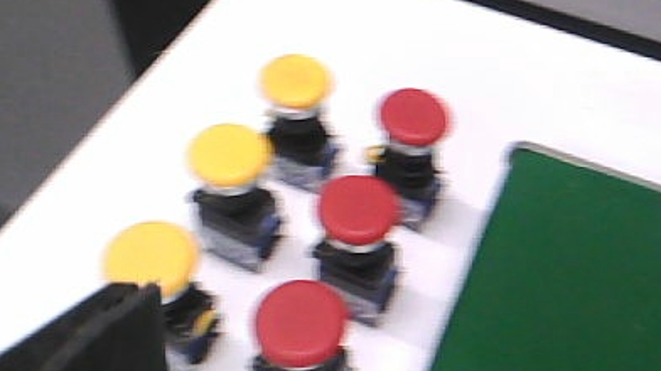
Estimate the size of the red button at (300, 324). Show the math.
Real span ≈ 3.5 cm
Edge pixels: (255, 324), (344, 324)
Span in pixels = 344 − 255 = 89 px
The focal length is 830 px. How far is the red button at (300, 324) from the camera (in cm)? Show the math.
Distance from the camera = focal length × real span ÷ span in pixels = 830 × 3.5 ÷ 89 = 32.6 cm
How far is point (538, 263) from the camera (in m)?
0.367
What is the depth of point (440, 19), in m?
0.578
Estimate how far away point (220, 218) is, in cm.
40.3
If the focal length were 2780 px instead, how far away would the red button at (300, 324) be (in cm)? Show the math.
Distance from the camera = focal length × real span ÷ span in pixels = 2780 × 3.5 ÷ 89 = 109.3 cm
